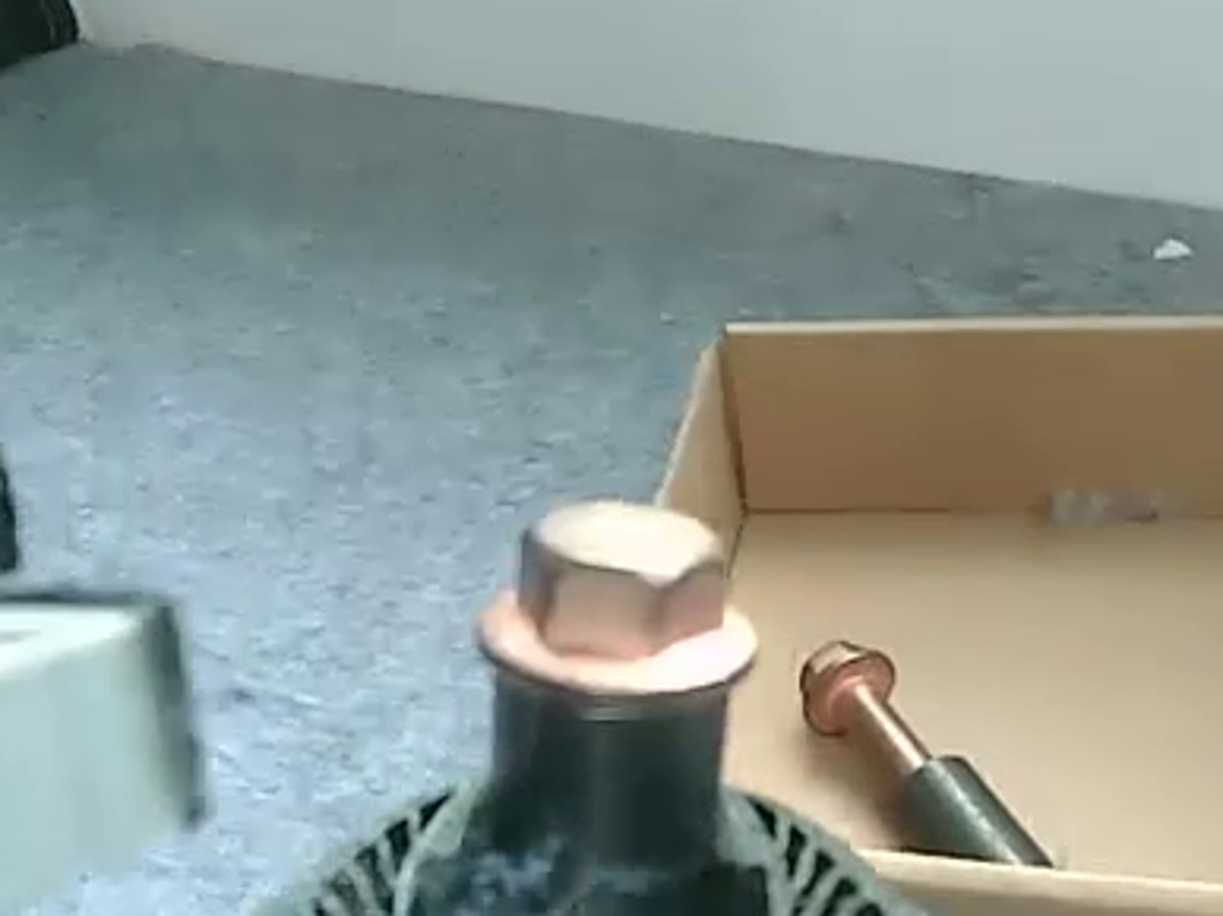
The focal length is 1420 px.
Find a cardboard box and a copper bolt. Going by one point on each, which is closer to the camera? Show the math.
Cardboard box: at (1199, 573), depth ≈ 31.7 cm
Copper bolt: at (848, 677), depth ≈ 28.5 cm
Comparison: 28.5 < 31.7
Closer to the camera: copper bolt
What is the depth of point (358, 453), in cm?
40.2
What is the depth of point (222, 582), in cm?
36.2
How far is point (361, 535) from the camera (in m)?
0.37
